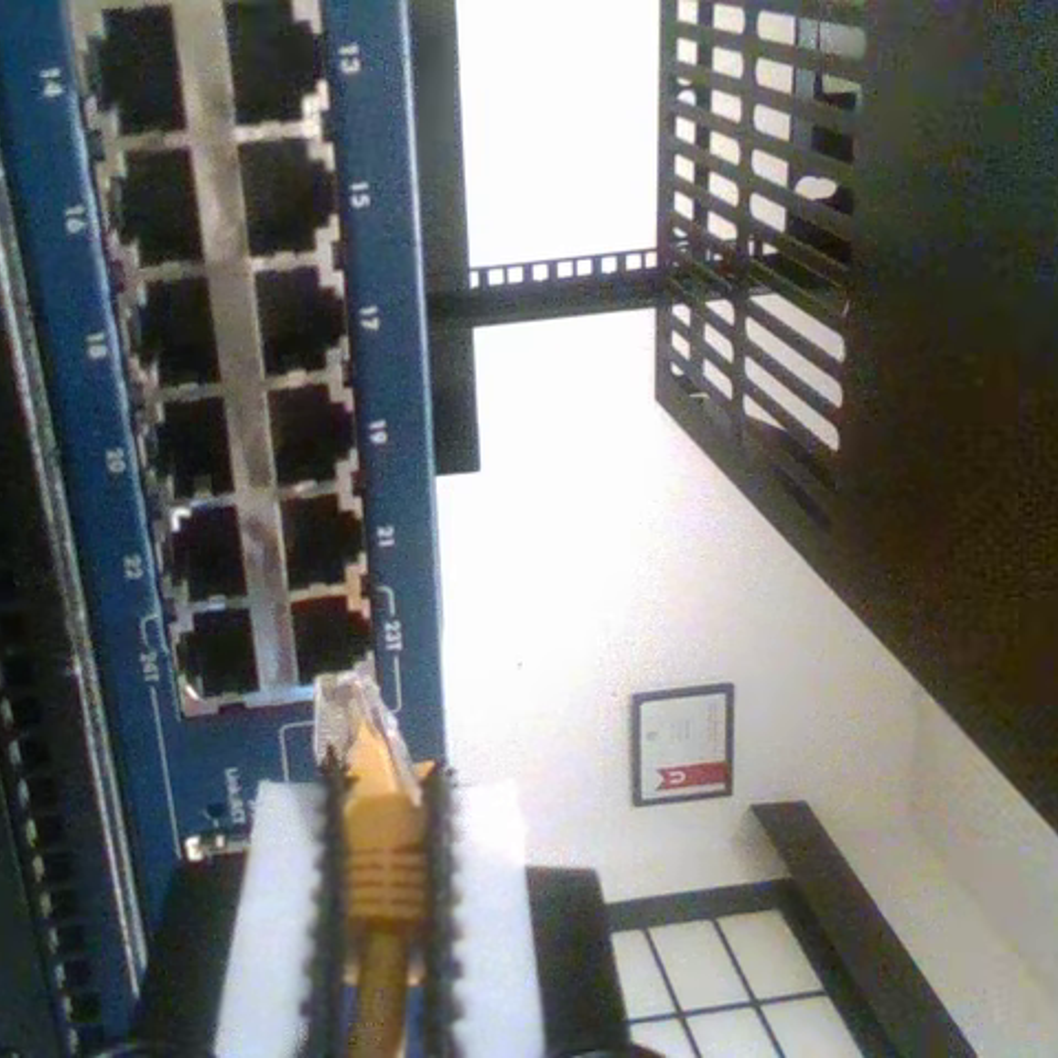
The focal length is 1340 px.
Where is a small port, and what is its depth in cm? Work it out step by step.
Pixel: (303, 314)
Edges: (296, 270), (307, 369)
Size in pixels = √((307 - 296)² + (369 - 270)²) = 100 px
Real size ≈ 1.2 cm
Distance = focal length × real size / size in pixels = 1340 × 1.2 / 100 = 16.1 cm
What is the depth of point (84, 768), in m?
0.163
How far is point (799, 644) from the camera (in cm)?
343.5
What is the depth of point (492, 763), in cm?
349.6
